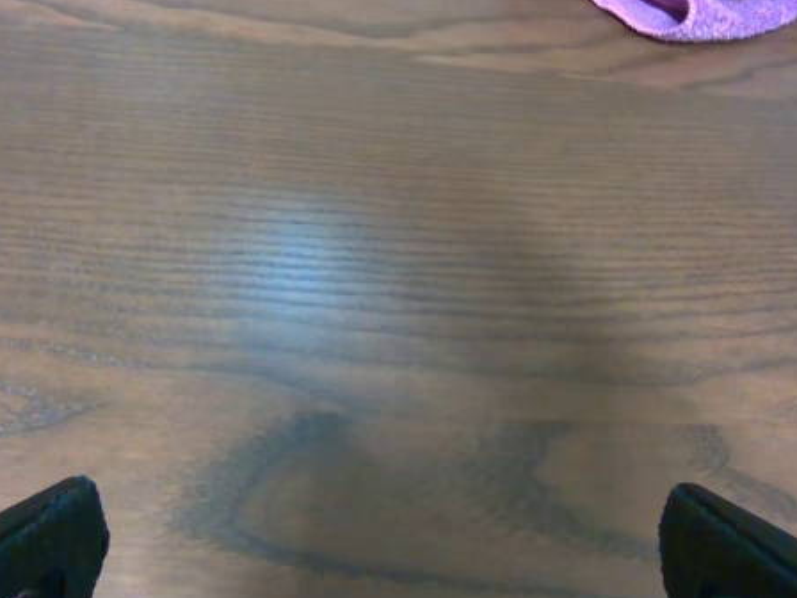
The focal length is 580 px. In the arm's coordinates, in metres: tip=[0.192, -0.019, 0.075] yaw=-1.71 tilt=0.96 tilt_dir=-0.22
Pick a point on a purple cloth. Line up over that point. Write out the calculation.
Purple cloth: at (671, 22)
Going straight down, the gripper lands at: (341, 578)
Error right in the picture ≈ 0.162 m
Error up in the picture ≈ 0.266 m
Picture right, in the arm's axes = (cos(yaw), sin(yaw)) = (cos(-1.71), sin(-1.71)) = (-0.139, -0.990)
Picture up, in the arm's axes = (-sin(yaw), cos(yaw)) = (0.990, -0.139)
Move = error right × picture right + error up × picture up = 0.162 × (-0.139, -0.990) + 0.266 × (0.990, -0.139) = (0.241, -0.197) m
Target = tip + move = (0.192, -0.019) + (0.241, -0.197) = (0.433, -0.216) m
Distance to move = √(0.241² + (-0.197)²) = 0.311 m
Lined up before moving (within 0.02 m)? 0.311 ≥ 0.02, so no
